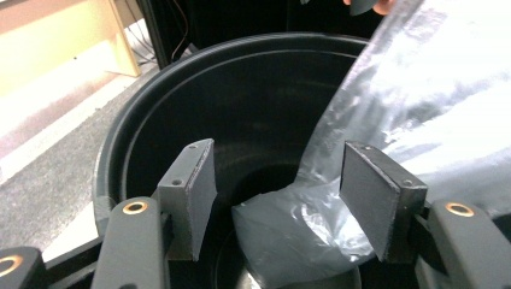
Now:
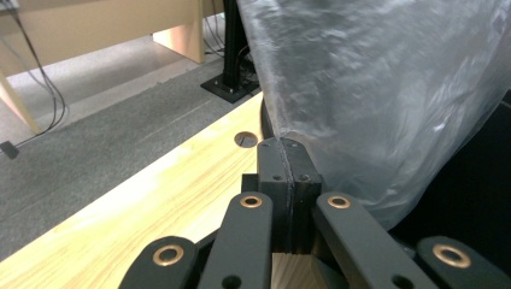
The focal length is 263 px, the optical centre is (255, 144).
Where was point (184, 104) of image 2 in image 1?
hidden
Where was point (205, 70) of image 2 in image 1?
[144, 82]
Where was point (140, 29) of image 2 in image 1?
[56, 57]
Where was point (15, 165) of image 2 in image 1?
out of view
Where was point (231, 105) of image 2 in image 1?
hidden
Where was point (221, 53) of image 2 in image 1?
[155, 60]
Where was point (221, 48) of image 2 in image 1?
[154, 55]
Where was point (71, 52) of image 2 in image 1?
out of view
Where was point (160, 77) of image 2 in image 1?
[98, 102]
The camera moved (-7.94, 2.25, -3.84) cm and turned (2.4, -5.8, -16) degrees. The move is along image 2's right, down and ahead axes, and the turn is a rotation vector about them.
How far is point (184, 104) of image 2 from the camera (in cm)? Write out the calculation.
Same point in image 1: hidden, so can't triangulate
Depth ≈ 166.8 cm
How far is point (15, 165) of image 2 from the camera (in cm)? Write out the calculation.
Same point in image 1: out of view, so can't triangulate
Depth ≈ 122.7 cm
